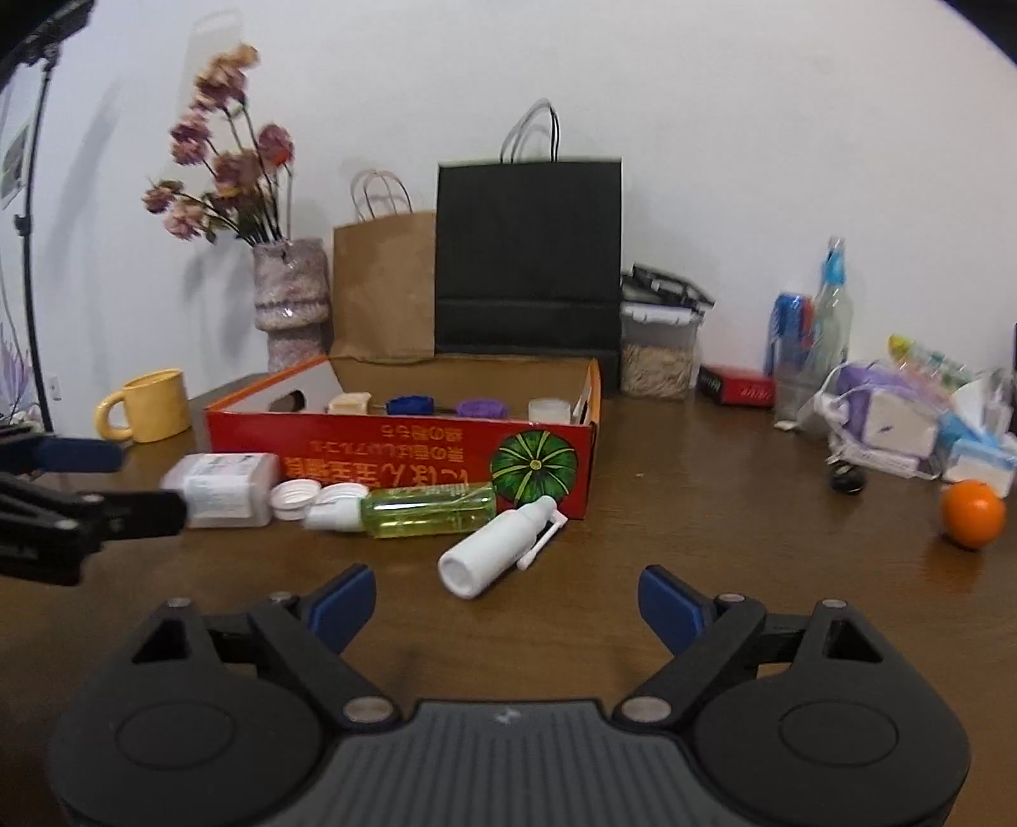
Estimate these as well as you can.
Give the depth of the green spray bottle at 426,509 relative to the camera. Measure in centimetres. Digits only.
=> 30.0
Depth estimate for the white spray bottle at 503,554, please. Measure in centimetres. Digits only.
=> 26.1
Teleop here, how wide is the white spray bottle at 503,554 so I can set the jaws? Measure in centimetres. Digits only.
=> 2.9
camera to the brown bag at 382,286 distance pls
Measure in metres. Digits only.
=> 0.679
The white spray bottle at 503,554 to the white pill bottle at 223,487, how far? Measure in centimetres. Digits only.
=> 20.4
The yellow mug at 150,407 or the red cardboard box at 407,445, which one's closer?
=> red cardboard box
